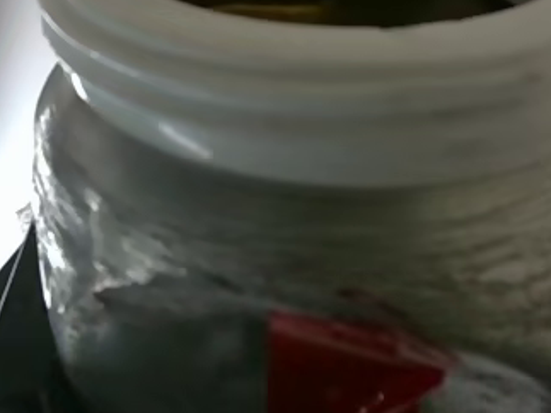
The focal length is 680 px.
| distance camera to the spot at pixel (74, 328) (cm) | 6.0 |
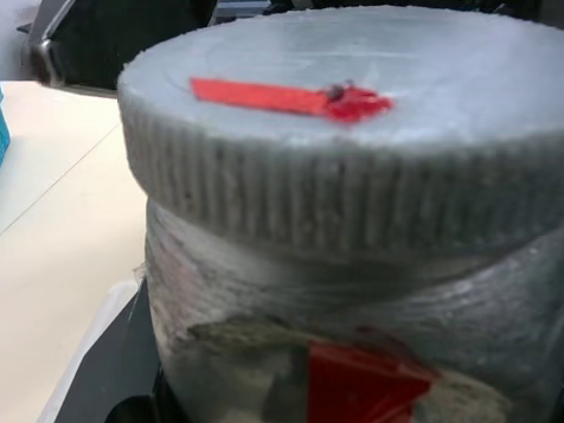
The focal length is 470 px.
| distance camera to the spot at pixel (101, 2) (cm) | 7.4 |
